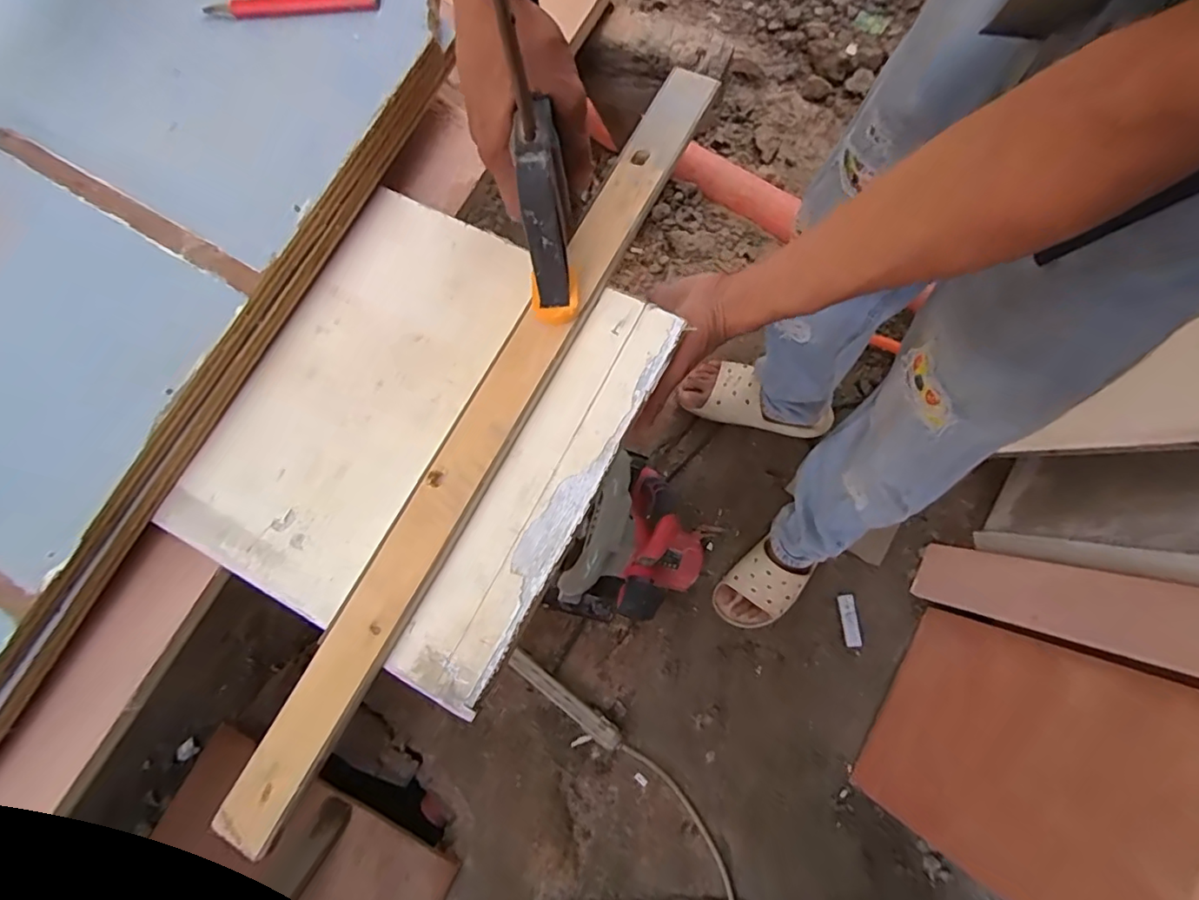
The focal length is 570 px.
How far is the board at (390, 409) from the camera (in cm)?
40.5
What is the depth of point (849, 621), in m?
0.935
